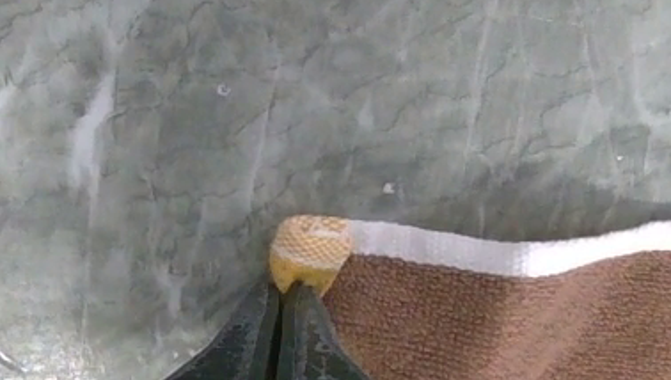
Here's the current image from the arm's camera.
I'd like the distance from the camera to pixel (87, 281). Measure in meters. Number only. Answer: 0.143
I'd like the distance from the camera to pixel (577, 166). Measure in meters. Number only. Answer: 0.160
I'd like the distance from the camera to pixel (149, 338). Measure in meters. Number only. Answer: 0.149
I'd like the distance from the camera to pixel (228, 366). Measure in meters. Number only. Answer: 0.097
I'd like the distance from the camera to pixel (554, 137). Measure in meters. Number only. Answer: 0.156
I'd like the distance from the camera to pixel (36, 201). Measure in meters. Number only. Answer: 0.136
